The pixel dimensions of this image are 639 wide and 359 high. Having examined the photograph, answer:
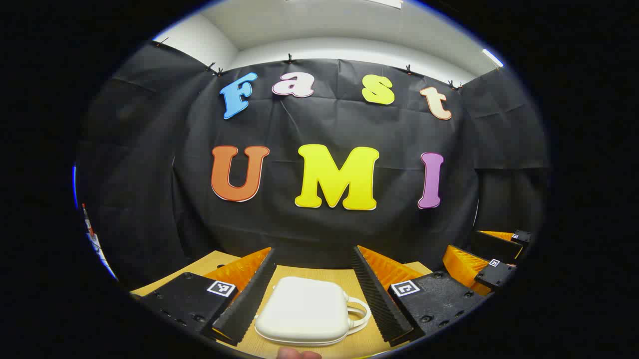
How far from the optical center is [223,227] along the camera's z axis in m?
0.62

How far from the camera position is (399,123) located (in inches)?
26.28

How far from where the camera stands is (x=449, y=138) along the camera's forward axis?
2.059 feet

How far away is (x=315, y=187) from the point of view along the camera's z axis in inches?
24.87

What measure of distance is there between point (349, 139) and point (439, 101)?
719mm

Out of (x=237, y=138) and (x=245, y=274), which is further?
(x=237, y=138)

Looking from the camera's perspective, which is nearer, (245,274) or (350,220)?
(245,274)

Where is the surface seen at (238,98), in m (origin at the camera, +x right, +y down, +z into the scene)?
(-0.444, -0.519, 0.676)

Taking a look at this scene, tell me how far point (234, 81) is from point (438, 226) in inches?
58.43

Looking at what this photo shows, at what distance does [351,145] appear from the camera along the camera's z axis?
2.150 ft

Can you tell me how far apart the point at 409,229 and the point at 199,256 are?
1.10 meters

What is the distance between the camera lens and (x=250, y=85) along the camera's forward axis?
0.68 m

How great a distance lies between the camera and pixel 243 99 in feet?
2.23

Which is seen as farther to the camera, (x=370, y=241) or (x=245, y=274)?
(x=370, y=241)

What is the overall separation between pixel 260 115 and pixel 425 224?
997mm

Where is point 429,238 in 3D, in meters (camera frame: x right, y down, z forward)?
(0.560, 0.329, 0.611)

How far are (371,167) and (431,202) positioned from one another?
0.36 m

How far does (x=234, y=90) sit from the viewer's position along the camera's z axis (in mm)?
677

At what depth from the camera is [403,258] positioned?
0.62 m

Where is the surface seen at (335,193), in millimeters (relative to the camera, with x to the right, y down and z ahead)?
(65, 54, 630)

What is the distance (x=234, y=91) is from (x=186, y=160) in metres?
0.51
